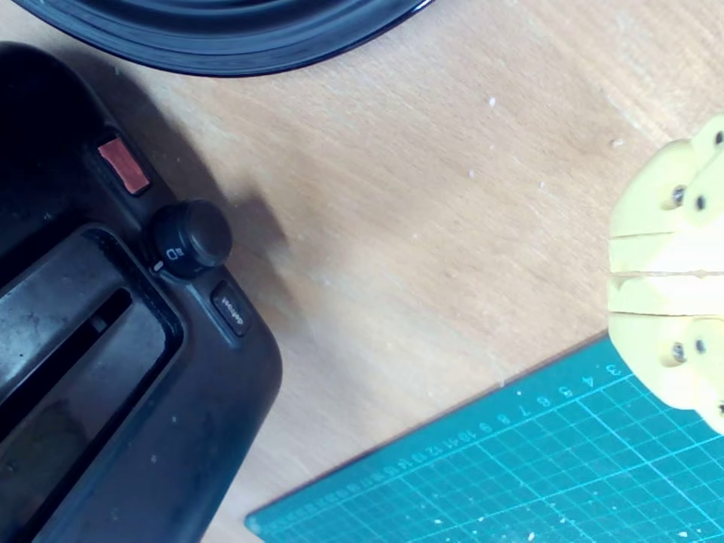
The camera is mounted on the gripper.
[request] How far from the camera would you say the surface at (x=330, y=366) is?
[reply] 0.379 m
[request] What's the distance to the surface at (x=515, y=275) from the camera position?
[reply] 0.300 m
[request] What's the camera depth reading for the surface at (x=441, y=198)?
[reply] 0.288 m
[request] Please report the distance between the lens and the surface at (x=136, y=58).
[reply] 0.276 m
[request] Can you tell how far the surface at (x=369, y=275) is from the camera?
[reply] 0.327 m
[request] Is it more than 0.66 m from the camera to the surface at (x=302, y=265)?
[reply] no
[request] How far does the surface at (x=302, y=265) sit from the surface at (x=369, y=234)?
[reply] 0.050 m
